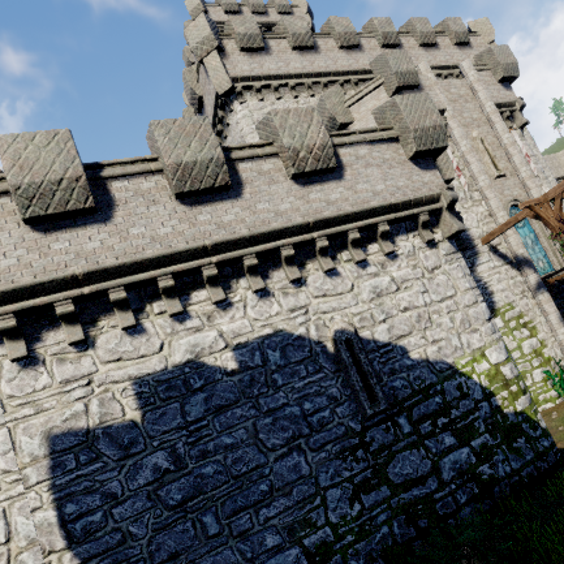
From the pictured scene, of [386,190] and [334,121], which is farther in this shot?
[334,121]

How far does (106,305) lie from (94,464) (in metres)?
3.25

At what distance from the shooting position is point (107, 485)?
26.7 feet

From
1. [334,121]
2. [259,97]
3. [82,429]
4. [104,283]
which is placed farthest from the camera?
[259,97]

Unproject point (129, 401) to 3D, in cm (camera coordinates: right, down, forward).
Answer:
(-310, 251, 882)

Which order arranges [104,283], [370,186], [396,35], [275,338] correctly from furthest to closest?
[396,35] > [370,186] > [275,338] > [104,283]

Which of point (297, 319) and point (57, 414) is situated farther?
point (297, 319)

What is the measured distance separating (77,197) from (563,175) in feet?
146

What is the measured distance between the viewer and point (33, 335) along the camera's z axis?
8916 mm

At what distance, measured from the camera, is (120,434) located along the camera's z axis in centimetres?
854

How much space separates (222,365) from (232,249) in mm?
2761

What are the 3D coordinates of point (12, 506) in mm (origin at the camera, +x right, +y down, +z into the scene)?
(-4771, 4032, 7703)

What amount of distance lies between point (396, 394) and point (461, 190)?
41.7ft

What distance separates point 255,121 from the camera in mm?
22010

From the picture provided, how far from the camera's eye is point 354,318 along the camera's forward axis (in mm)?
10767

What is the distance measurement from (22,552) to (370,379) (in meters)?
7.58

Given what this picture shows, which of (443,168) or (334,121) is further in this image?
(334,121)

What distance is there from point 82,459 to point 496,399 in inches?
400

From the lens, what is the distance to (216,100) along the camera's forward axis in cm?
2313

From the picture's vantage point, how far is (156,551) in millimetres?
7884

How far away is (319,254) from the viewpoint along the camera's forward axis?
1105 cm

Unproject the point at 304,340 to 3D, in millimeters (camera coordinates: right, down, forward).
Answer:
(580, 1472, 10200)

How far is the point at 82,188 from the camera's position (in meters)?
9.39
